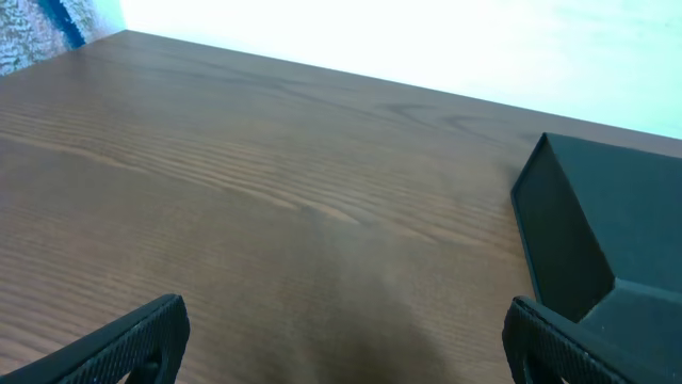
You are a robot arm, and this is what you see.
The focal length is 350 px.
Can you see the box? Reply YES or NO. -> YES
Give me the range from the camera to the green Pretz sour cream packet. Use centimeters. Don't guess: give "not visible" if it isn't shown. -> not visible
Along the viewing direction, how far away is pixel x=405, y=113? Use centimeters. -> 51 cm
